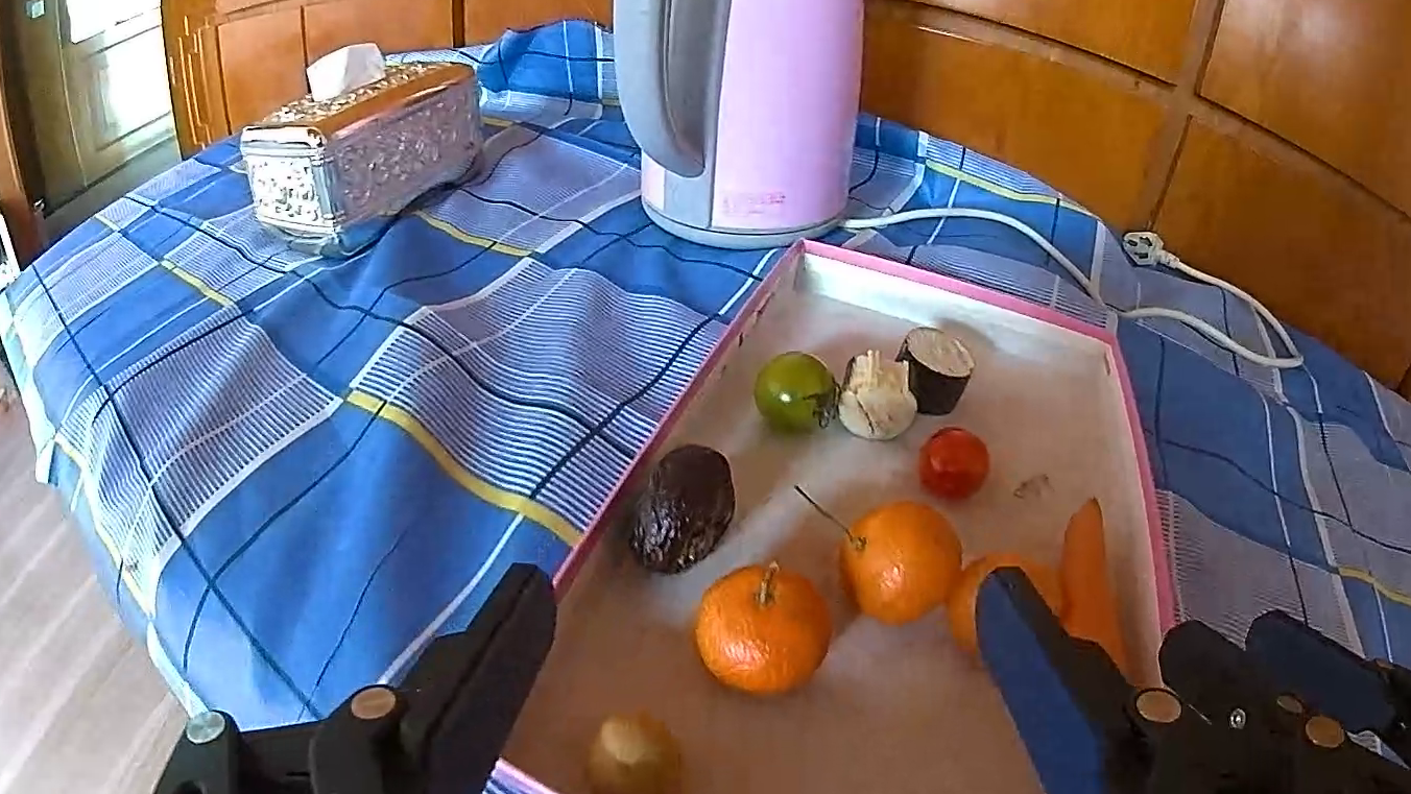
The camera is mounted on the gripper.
Could you tell me the width of the green tomato @ <795, 391>?

About 32 mm, judging by the image.

Estimate the camera's range to the pink-rimmed tray @ <882, 788>.

Estimated at 155 mm.

Say which is nearer to the lens: the dark wrinkled avocado @ <685, 505> or the green tomato @ <795, 391>.

The dark wrinkled avocado, it seems.

Which object lies further away from the lens, the red tomato @ <952, 458> or the silver tissue box @ <331, 170>?

I'd go with the silver tissue box.

Could you tell me how far apart the silver tissue box @ <331, 170> and the red tomato @ <952, 458> really are?

Around 391 mm.

